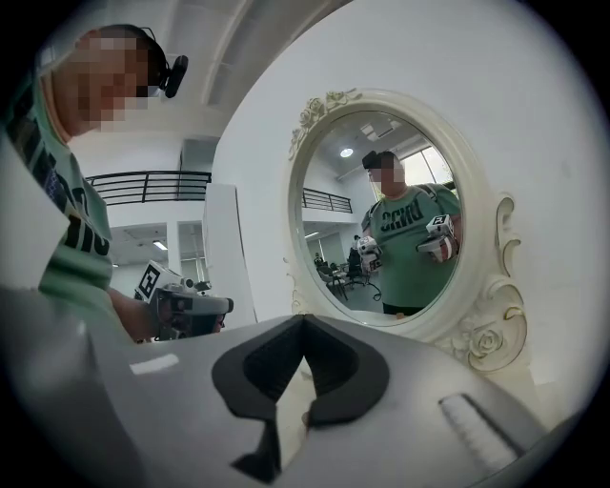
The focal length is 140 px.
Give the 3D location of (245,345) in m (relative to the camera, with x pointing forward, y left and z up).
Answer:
(0.061, 0.030, -0.051)

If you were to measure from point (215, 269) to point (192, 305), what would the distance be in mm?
915

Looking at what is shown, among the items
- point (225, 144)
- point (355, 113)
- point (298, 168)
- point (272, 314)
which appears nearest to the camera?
point (355, 113)

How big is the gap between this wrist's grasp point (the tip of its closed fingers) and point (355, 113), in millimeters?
467

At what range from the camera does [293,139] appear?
1.365ft

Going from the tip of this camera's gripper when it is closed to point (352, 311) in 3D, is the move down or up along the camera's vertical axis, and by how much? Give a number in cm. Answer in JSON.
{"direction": "down", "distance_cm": 13.8}

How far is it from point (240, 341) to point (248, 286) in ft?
3.693

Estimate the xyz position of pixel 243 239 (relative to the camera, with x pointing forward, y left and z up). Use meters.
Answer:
(1.072, 0.483, 0.040)

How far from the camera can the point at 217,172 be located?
211.2 centimetres

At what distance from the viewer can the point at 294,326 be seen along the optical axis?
0.097m

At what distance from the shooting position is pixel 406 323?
0.250m

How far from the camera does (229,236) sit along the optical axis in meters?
1.057

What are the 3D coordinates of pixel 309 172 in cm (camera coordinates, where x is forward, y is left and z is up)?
(46.3, -1.3, 25.0)

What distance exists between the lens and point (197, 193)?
2.869 metres

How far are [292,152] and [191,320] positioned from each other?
52.5 cm

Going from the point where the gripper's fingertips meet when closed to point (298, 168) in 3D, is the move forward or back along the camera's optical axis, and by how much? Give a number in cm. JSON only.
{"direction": "forward", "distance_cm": 35.7}

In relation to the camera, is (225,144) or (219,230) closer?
(219,230)

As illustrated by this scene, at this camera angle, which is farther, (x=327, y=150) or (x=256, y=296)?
(x=256, y=296)

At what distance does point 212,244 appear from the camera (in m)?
0.957

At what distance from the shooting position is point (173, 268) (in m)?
2.188

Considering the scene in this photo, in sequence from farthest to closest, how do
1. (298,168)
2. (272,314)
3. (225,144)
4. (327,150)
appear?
1. (225,144)
2. (272,314)
3. (298,168)
4. (327,150)

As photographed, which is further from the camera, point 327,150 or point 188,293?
point 327,150

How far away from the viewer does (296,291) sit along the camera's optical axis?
0.512 m

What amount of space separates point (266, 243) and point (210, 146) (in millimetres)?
4894

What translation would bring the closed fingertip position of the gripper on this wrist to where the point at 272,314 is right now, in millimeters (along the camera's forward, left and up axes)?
(660, 183, -343)

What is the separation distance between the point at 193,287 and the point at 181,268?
3.063 m

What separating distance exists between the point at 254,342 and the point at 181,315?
208mm
